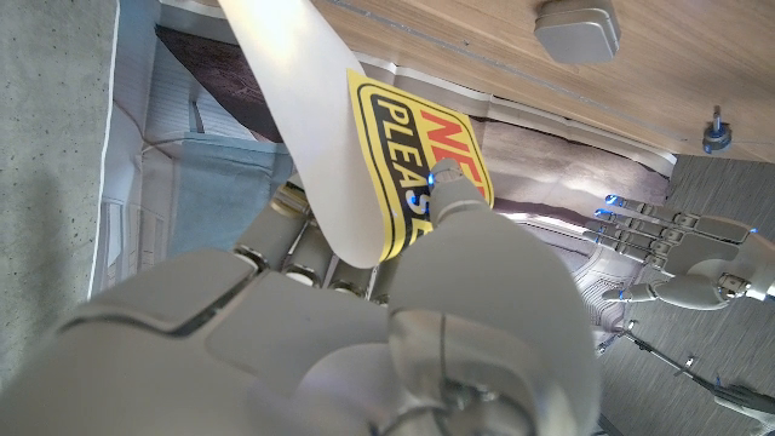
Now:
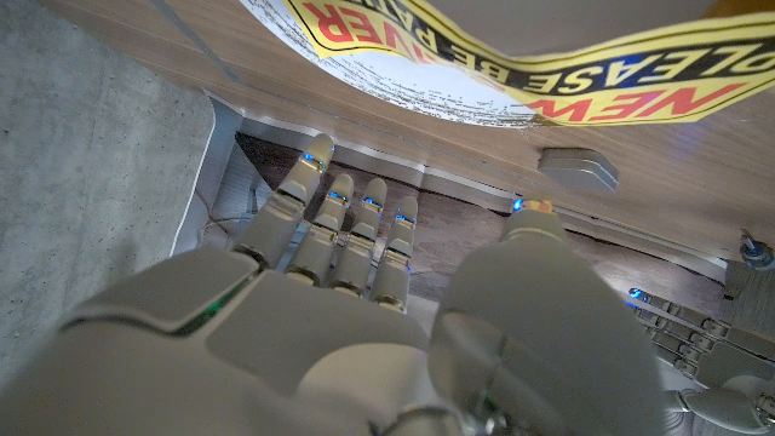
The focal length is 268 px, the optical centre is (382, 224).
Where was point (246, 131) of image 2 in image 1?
[168, 23]
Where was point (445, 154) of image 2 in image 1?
[421, 38]
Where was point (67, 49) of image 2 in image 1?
out of view
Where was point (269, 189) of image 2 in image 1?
[213, 100]
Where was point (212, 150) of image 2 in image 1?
[127, 51]
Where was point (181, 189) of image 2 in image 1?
[99, 110]
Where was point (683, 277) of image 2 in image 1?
[639, 174]
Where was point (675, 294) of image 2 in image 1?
[631, 191]
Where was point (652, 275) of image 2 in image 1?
[614, 173]
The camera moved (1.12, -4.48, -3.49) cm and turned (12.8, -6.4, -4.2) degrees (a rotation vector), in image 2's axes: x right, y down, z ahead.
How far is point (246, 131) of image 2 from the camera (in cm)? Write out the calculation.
In image 1: (168, 23)
Lens distortion: small, but non-square pixels can throw off triangulation
Estimated depth ≈ 66.6 cm
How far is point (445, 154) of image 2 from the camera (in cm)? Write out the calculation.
In image 1: (421, 38)
Lens distortion: small, but non-square pixels can throw off triangulation
Estimated depth ≈ 49.8 cm
